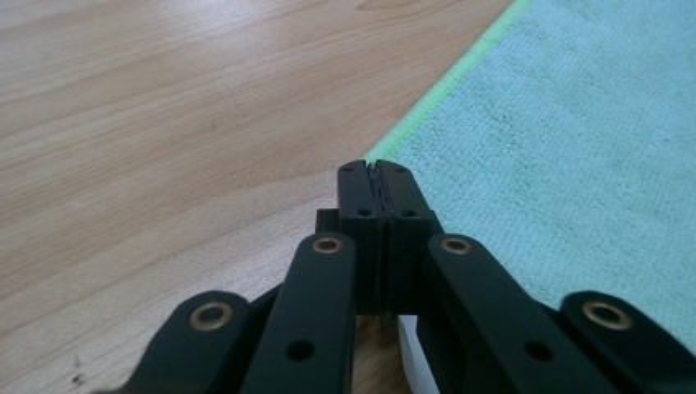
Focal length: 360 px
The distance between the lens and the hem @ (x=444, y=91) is 14 cm.
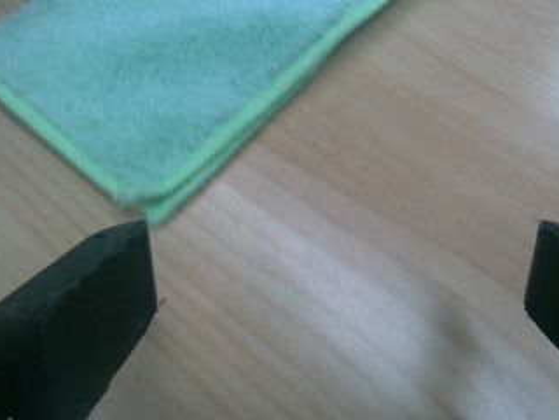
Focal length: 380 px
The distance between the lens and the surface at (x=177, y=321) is 12 cm.
